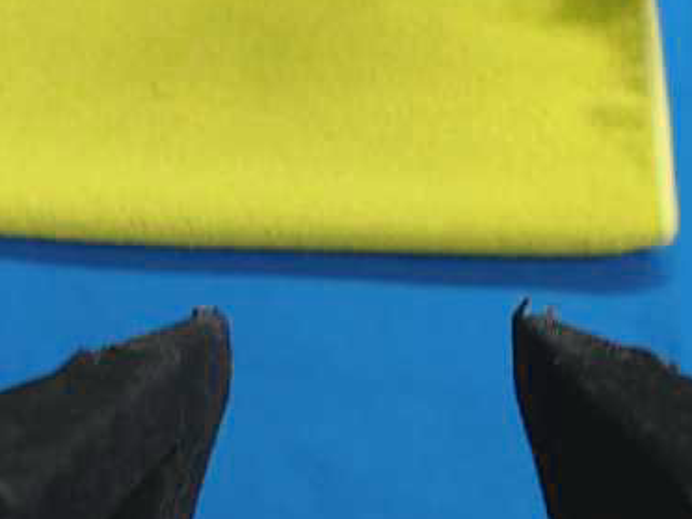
Input: The spot at pixel (670, 105) or the spot at pixel (147, 382): which one is farther away from the camera?
Output: the spot at pixel (670, 105)
Input: Is the separation between the spot at pixel (679, 337) and the camera under 7.3 inches? (Y/N)
Output: N
Input: Which one is closer to the lens, the spot at pixel (333, 400) or the spot at pixel (151, 445), in this image?
Output: the spot at pixel (151, 445)
Input: Depth to the spot at pixel (97, 508), please.
Output: 4.1 inches
Input: In this picture, how far from the camera is the spot at pixel (172, 119)?
Output: 15.1 inches
